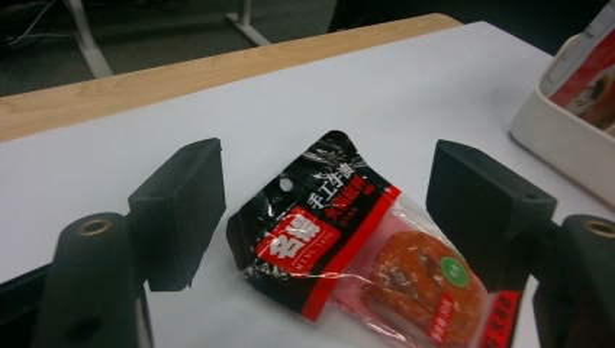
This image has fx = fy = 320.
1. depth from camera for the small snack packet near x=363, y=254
17.0cm
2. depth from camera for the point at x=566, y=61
25.1cm
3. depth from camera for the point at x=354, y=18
134.6cm
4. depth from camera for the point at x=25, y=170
18.3cm
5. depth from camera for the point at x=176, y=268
7.5cm
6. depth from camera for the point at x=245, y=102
26.5cm
